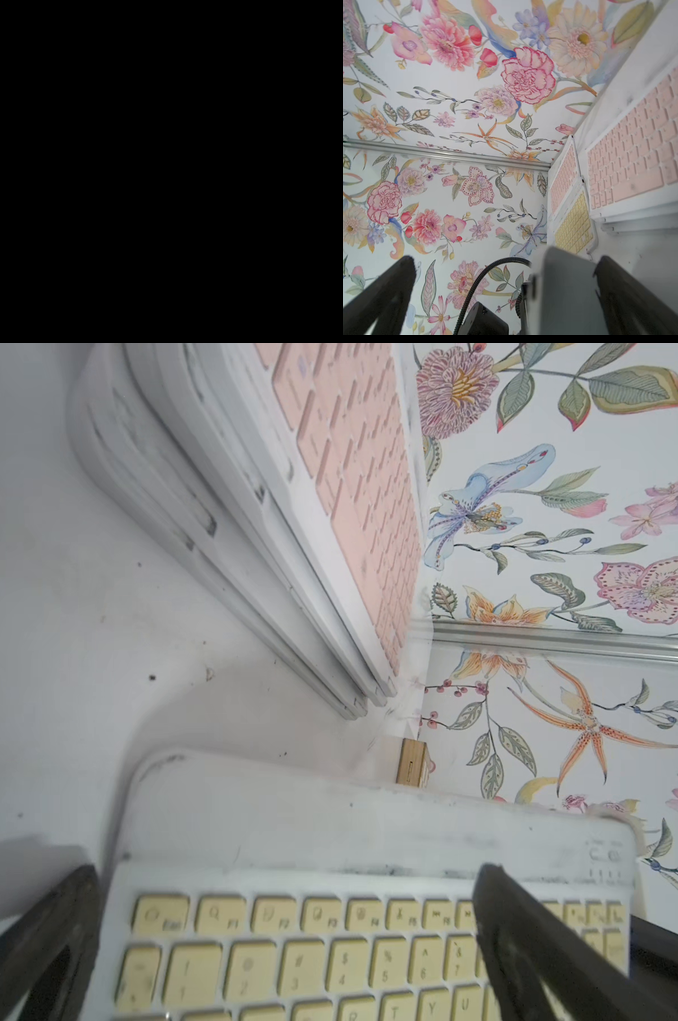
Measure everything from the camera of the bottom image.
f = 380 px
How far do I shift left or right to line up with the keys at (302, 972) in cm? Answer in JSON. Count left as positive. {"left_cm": -0.4}
